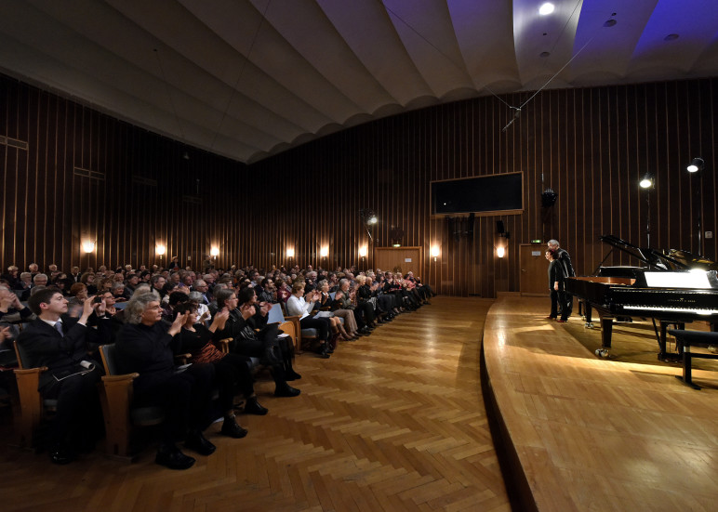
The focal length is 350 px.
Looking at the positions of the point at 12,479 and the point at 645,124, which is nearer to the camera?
the point at 12,479

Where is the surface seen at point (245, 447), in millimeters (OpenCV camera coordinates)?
(-717, 1205, 2199)

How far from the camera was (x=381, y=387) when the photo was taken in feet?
10.4

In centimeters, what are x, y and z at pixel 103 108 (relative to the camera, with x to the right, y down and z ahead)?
(-716, -415, 981)

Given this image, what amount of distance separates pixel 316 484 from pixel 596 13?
31.8 feet

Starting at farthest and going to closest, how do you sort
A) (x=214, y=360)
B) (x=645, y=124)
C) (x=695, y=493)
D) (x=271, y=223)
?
(x=271, y=223) → (x=645, y=124) → (x=214, y=360) → (x=695, y=493)

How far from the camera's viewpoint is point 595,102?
32.2ft

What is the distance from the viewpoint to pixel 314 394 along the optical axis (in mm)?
3045

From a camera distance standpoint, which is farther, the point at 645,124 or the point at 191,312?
the point at 645,124

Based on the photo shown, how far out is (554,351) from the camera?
3.53 meters

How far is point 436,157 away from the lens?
11.8m

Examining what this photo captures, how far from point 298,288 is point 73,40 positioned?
8.22 metres

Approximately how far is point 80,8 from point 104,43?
925 mm

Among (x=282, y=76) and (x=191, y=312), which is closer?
(x=191, y=312)

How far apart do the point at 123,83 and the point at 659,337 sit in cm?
1210

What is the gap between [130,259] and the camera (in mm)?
10594

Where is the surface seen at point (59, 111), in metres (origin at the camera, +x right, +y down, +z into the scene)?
(-7.72, -3.75, 9.03)

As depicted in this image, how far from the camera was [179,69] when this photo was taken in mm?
9117

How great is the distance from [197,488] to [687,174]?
12147 millimetres

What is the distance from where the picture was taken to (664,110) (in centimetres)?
924

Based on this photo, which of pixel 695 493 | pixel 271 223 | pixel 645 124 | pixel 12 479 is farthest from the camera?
pixel 271 223

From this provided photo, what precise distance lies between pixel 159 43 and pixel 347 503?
10.1 meters

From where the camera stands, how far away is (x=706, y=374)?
2.82 m
